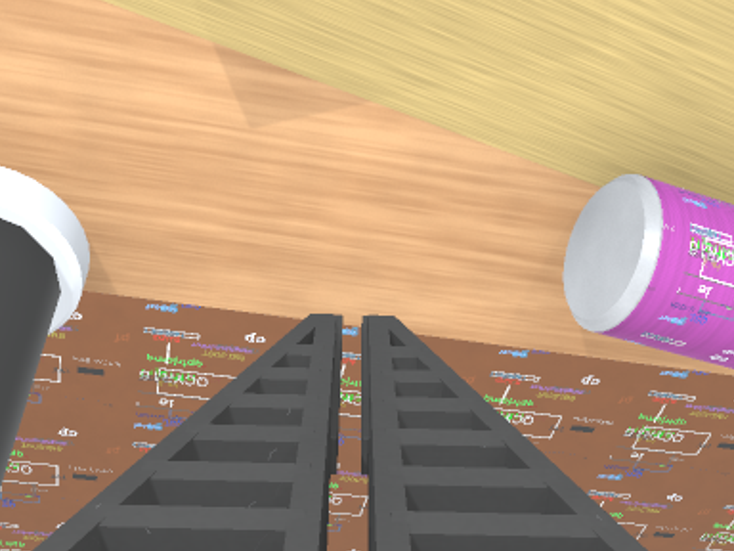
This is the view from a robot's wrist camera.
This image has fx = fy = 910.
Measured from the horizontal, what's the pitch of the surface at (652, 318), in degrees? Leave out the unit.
5
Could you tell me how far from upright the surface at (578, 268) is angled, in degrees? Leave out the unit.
0
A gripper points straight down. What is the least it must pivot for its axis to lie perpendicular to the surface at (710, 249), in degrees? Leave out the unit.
53
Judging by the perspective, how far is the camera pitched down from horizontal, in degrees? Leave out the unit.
49
